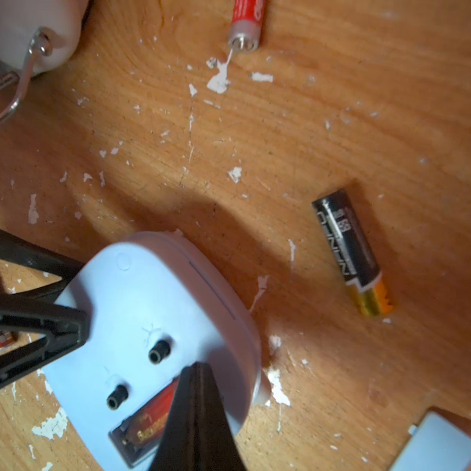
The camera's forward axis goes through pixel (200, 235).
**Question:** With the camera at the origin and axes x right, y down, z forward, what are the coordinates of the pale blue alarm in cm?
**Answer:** (-1.7, 2.9, 10.7)

